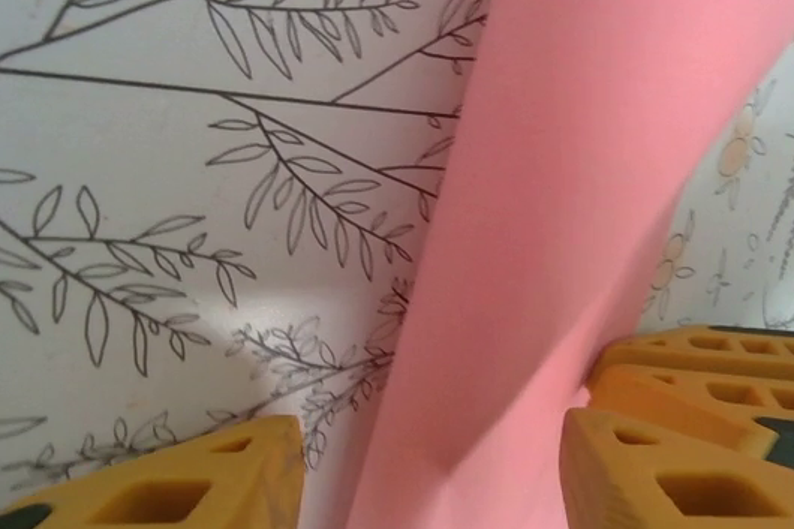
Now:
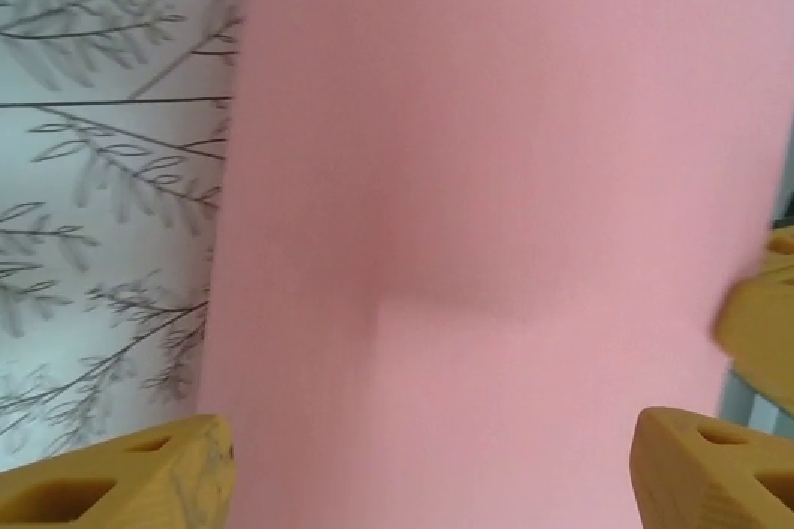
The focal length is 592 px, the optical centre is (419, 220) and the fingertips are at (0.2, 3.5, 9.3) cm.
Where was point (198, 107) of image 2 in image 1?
[409, 122]
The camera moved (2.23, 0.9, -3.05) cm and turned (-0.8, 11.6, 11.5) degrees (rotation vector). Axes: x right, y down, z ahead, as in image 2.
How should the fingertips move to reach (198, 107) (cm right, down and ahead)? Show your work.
Match in image 1: (409, 122)
Lens distortion: small
Corrected for the turn = (409, 122) rotated by (0.8, -11.6, -11.5) degrees = (267, 127)
Parallax in x = 267 - 198 = 69 px
Pixels from centre = 267 - 419 = -152 px
Depth = (focal length * move right - pixels from centre * move ahead) / parallax = (592 * 2.23 - (-152) * (-3.05)) / 69 = (1320.16 - 463.6) / 69 = 856.56 / 69 = 12.4 cm
Right of the camera = (x - centre x) * depth / focal length = (198 - 419) * 12.4 / 592 = -4.6 cm
Down from the camera = (y - centre y) * depth / focal length = (107 - 220) * 12.4 / 592 = -2.4 cm
From the fingertips = (right, down, depth) - fingertips = (-4.6, -2.4, 12.4) - (0.2, 3.5, 9.3) = (-4.8, -5.9, 3.1) cm
Between the fingers? no
